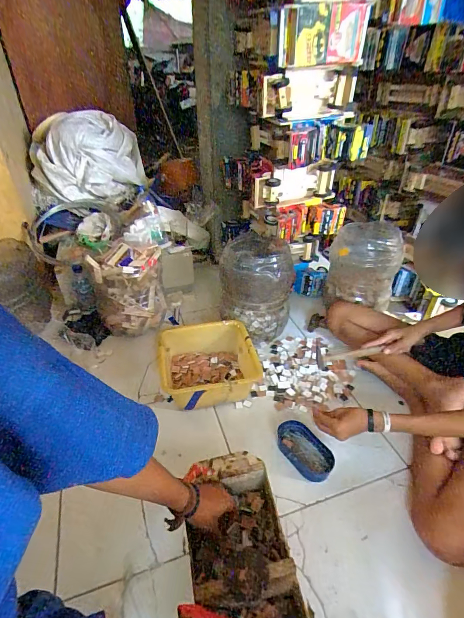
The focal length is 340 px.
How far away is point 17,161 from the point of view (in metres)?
1.302

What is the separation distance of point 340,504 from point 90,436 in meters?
0.633

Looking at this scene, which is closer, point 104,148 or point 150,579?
point 150,579

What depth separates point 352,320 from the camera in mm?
1120

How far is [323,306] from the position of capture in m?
1.284

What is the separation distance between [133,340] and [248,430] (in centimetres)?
52.2

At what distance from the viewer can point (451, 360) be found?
2.850 ft

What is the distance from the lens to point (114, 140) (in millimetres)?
1336

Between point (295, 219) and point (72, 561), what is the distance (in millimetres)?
1057

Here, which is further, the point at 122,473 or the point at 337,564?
the point at 337,564

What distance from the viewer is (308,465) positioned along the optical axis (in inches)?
31.95

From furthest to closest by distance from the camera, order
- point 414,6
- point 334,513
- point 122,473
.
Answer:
1. point 414,6
2. point 334,513
3. point 122,473

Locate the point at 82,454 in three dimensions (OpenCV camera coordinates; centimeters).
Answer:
(-14.6, 14.2, 33.0)

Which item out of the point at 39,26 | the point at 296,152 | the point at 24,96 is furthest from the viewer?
the point at 24,96

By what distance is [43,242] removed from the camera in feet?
4.286

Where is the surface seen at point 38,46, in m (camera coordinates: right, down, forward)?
(-0.729, -0.988, 1.272)

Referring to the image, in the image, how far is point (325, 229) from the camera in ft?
4.028

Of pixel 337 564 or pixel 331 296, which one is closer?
pixel 337 564

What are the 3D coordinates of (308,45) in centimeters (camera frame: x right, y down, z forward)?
(21.0, -72.6, 93.2)

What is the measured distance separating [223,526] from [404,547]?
37.8 cm

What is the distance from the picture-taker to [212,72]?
4.158 ft

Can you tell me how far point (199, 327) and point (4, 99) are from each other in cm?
118.0

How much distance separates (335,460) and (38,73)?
1.677 m
